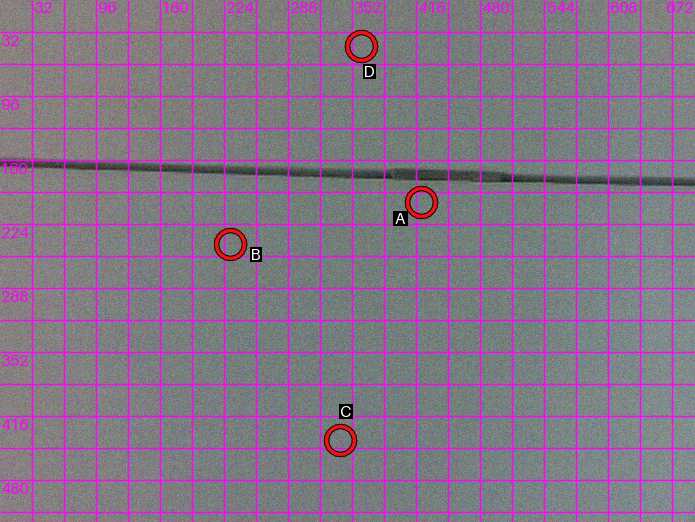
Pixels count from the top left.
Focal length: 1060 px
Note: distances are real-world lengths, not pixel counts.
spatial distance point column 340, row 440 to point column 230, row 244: 90 millimetres
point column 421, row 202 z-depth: 430 millimetres
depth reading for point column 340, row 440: 405 millimetres
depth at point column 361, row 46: 448 millimetres
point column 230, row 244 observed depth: 426 millimetres
